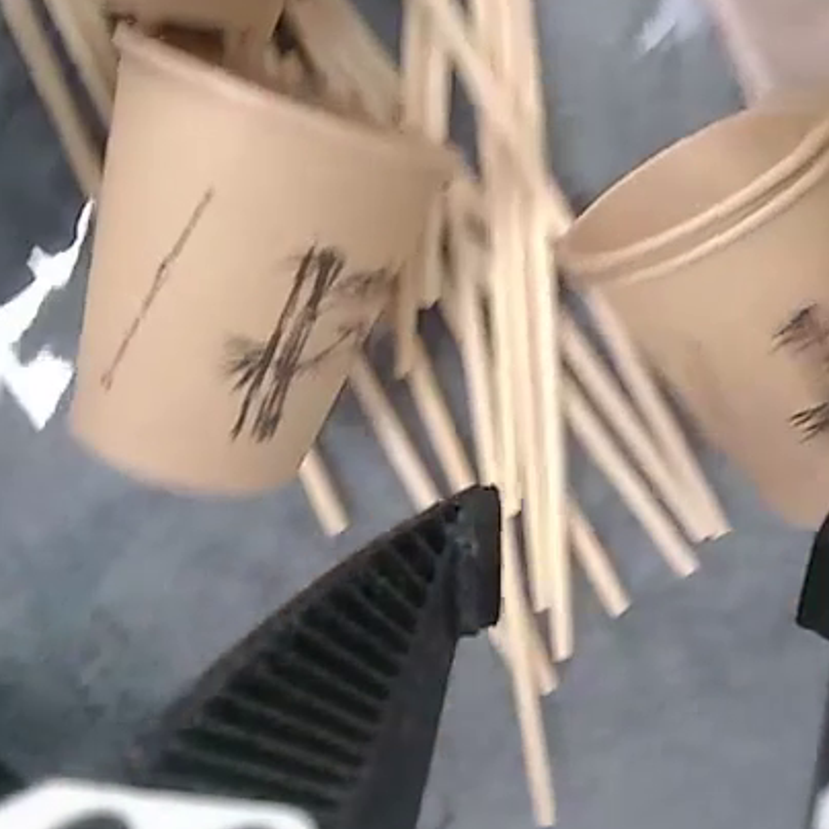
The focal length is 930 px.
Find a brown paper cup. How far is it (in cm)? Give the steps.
Pixel: (259, 218)
Opposite edges: (146, 477), (287, 100)
Span in pixels = √((287 − 146)² + (477 − 100)²) = 403 px
True span ≈ 8.5 cm
Distance from the camera = focal length × true span ÷ span in pixels = 930 × 8.5 ÷ 403 = 19.6 cm
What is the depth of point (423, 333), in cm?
26.1
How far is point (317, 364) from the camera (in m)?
0.202
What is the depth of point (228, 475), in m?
0.204
